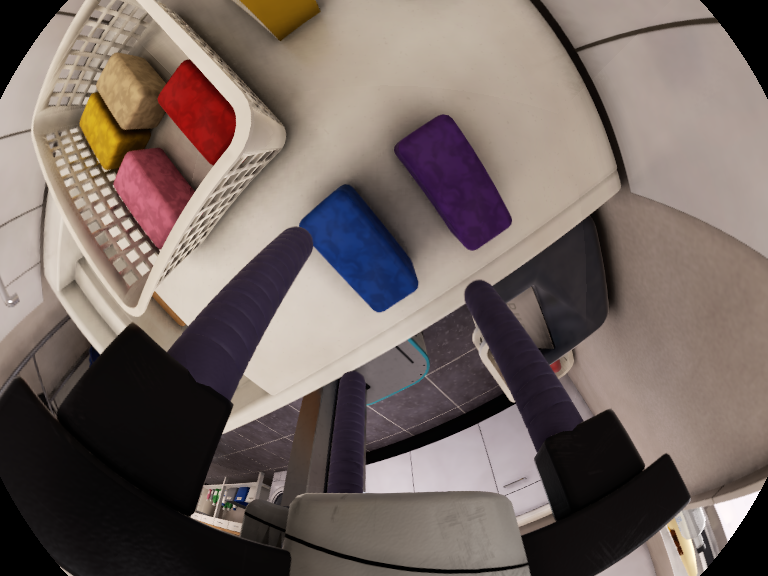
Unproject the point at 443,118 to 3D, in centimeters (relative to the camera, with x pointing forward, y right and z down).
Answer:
(15.5, 4.3, -12.2)

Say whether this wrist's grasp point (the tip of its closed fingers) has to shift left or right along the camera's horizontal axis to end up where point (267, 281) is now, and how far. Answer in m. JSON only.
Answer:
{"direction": "left", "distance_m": 0.029}

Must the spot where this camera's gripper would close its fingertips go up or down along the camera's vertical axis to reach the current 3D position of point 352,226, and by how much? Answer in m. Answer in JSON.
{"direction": "up", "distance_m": 0.058}

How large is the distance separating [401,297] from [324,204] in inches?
4.01

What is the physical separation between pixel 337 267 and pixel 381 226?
2.19 inches

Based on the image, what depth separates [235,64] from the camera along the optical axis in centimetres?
15.9

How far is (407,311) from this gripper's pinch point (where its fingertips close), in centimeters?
16.7

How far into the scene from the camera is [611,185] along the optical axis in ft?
0.73

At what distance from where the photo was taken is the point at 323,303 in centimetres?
29.5

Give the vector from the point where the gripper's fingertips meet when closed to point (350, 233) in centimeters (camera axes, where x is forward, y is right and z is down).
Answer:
(5.5, -2.2, -5.3)

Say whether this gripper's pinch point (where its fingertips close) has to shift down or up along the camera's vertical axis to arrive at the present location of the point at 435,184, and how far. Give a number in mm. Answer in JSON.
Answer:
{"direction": "up", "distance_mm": 88}

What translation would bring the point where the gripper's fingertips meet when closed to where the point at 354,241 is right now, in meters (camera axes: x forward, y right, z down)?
(0.058, -0.019, -0.048)

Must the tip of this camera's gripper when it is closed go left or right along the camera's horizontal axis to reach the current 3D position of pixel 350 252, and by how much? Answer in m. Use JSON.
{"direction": "left", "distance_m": 0.023}

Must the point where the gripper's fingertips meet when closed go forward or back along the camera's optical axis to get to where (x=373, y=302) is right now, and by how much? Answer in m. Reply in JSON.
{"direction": "forward", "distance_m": 0.085}

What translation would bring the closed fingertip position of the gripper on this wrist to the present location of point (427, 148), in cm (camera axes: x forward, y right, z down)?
(2.5, 3.5, -11.2)

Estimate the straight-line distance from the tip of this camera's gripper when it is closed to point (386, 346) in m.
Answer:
0.20

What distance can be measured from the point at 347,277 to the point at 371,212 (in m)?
0.06

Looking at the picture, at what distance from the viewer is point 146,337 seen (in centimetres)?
3.0

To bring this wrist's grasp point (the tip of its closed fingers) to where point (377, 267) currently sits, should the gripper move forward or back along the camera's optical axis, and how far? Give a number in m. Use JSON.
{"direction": "forward", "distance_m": 0.069}

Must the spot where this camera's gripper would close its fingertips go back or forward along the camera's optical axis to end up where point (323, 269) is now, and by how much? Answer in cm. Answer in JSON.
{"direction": "forward", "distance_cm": 13.4}
